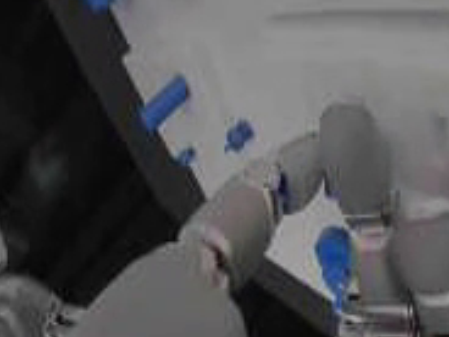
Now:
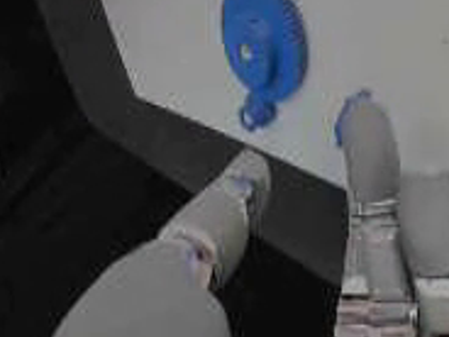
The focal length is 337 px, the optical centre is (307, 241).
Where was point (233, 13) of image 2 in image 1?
[329, 255]
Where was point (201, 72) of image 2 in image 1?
[292, 247]
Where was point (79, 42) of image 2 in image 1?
[155, 157]
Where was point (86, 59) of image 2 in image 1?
[164, 172]
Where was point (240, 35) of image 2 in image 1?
[336, 274]
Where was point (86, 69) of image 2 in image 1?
[163, 177]
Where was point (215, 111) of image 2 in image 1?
[305, 272]
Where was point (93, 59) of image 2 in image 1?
[172, 176]
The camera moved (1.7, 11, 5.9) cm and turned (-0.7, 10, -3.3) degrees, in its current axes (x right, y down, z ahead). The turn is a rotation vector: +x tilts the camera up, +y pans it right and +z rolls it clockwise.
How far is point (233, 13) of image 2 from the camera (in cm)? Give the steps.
In image 1: (329, 255)
Lens distortion: too large to triangulate
Depth by eye ≈ 17.4 cm
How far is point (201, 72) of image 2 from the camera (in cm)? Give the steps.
In image 1: (292, 247)
Lens distortion: too large to triangulate
Depth by eye ≈ 25.5 cm
